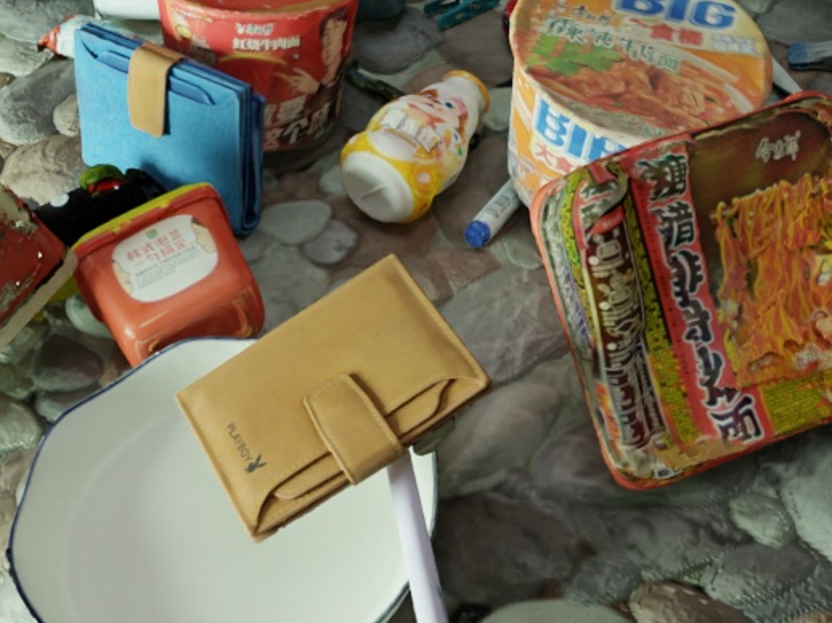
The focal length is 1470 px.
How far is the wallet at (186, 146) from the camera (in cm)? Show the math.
Edge pixels: (83, 23), (251, 232)
Real size ≈ 16.3 cm
Size in the image = √((251 - 83)² + (232 - 23)²) = 268 px
Depth = focal length · real size / size in the image = 1470 · 16.3 / 268 = 89.4 cm
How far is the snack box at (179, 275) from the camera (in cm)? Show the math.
Edge pixels: (183, 186), (249, 337)
Real size ≈ 9.1 cm
Size in the image = √((249 - 183)² + (337 - 186)²) = 165 px
Depth = focal length · real size / size in the image = 1470 · 9.1 / 165 = 81.1 cm
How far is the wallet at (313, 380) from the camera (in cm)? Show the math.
Edge pixels: (217, 476), (448, 324)
Real size ≈ 13.2 cm
Size in the image = √((448 - 217)² + (476 - 324)²) = 277 px
Depth = focal length · real size / size in the image = 1470 · 13.2 / 277 = 70.1 cm
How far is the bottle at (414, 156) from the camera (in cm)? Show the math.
Edge pixels: (480, 79), (357, 208)
Real size ≈ 10.9 cm
Size in the image = √((480 - 357)² + (208 - 79)²) = 178 px
Depth = focal length · real size / size in the image = 1470 · 10.9 / 178 = 90.0 cm
